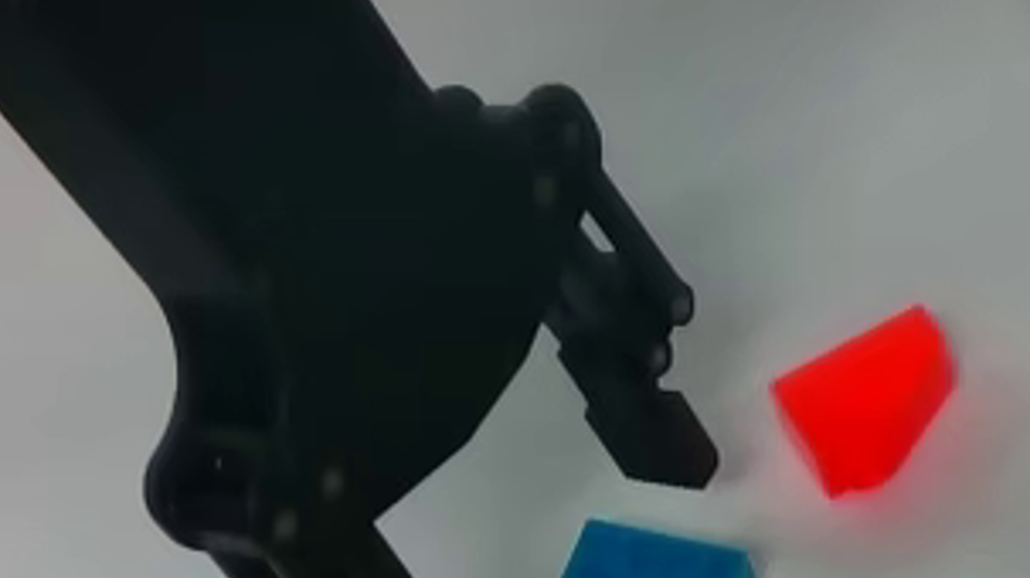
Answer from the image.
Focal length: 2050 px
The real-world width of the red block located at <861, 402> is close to 31 millimetres.
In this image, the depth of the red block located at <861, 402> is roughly 364 millimetres.
